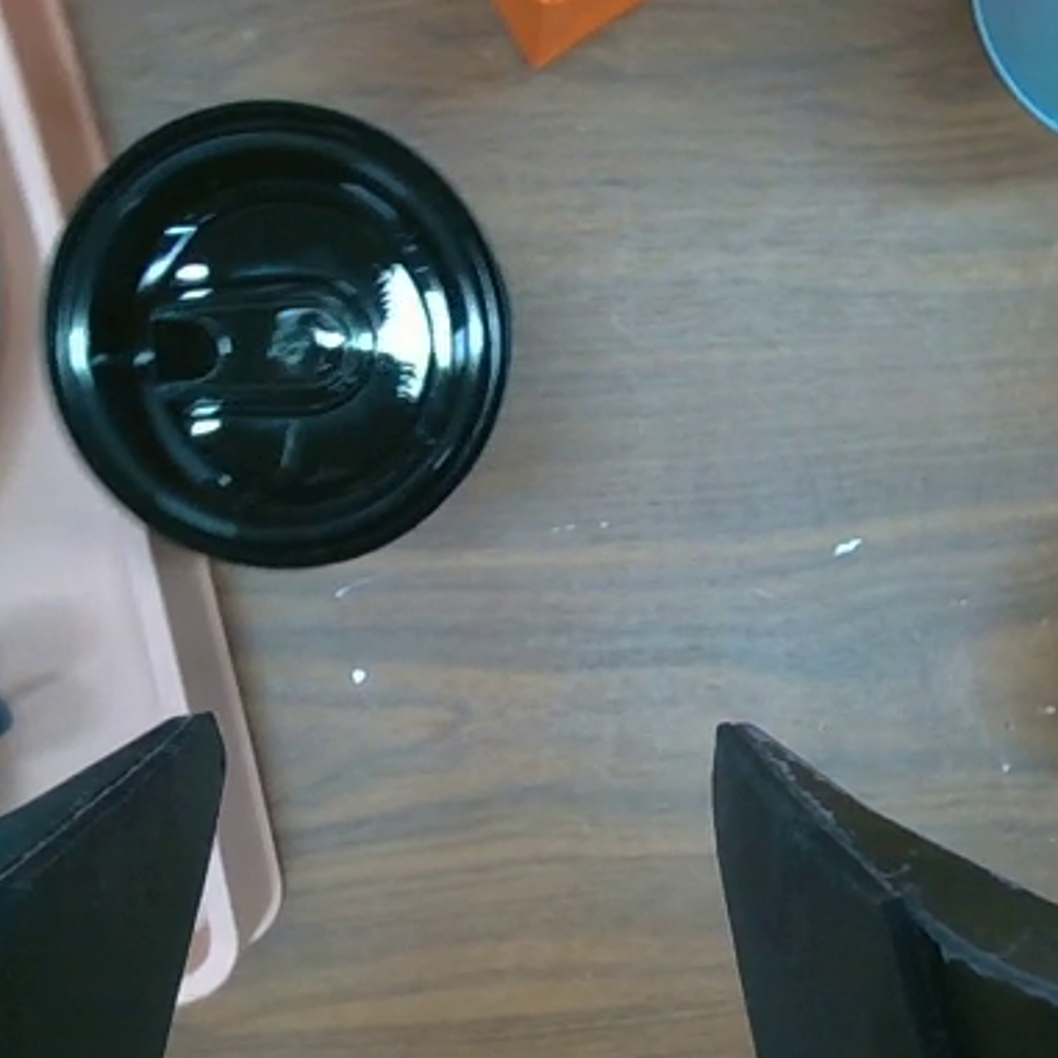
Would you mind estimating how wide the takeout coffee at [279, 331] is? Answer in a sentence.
The takeout coffee at [279, 331] is roughly 0.091 metres across.
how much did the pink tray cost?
i can't tell its price from a photo.
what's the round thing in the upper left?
it's a shiny black plastic lid, like the kind on a takeout cup.
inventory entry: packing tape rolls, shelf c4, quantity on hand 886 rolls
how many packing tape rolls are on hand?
there are 886 rolls on hand.
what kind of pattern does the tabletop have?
it has a brownish-grey wood grain pattern with streaky lines.
